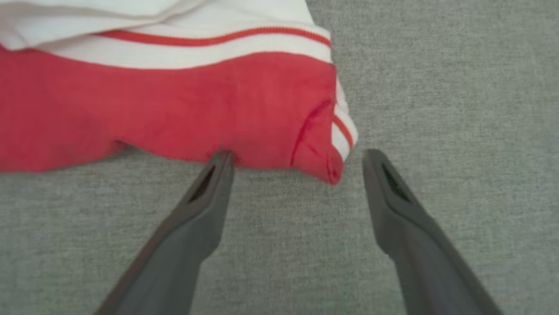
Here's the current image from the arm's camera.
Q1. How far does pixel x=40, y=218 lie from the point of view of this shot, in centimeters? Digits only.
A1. 12

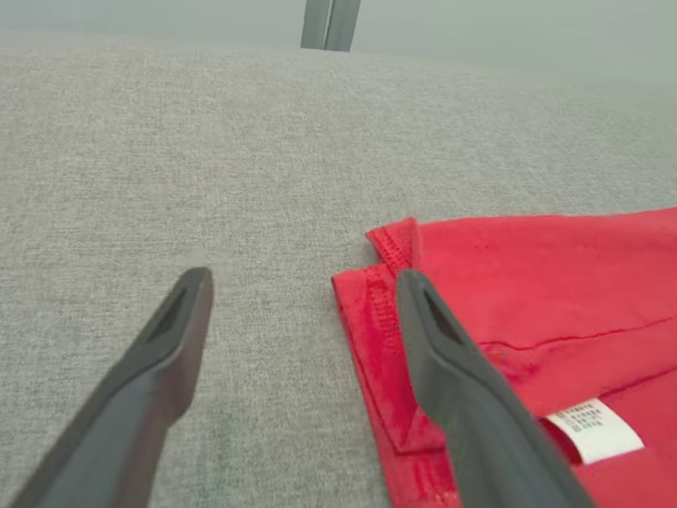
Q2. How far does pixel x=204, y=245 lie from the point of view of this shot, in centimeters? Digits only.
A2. 18

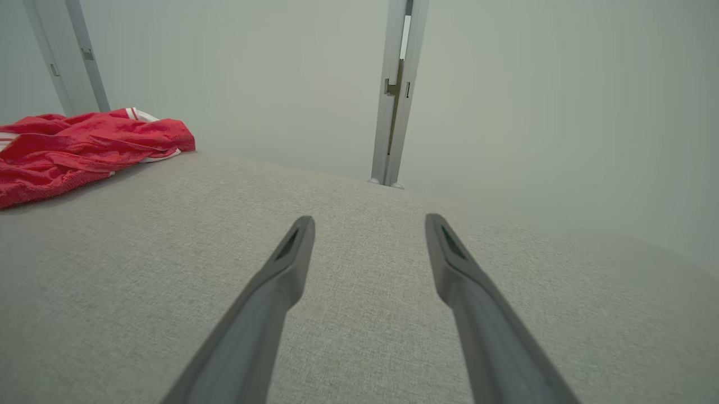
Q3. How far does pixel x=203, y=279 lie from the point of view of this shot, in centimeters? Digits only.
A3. 25

